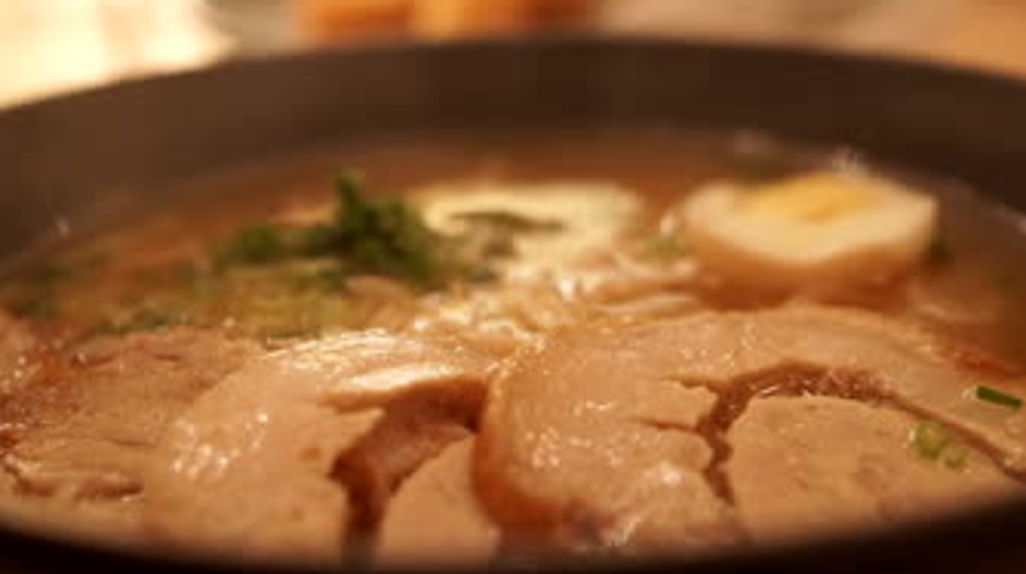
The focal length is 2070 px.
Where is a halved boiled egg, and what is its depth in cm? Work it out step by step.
Location: (809, 231)
Edges: (686, 234), (935, 228)
Span in the image = √((935 - 686)² + (234 - 228)²) = 249 px
Real span ≈ 4.6 cm
Distance from the camera = focal length × real span / span in the image = 2070 × 4.6 / 249 = 38.2 cm
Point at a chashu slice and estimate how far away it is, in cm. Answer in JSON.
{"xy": [695, 379], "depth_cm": 31.6}
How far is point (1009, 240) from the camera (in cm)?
38.2
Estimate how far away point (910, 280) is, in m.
0.375
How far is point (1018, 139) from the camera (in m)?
0.387
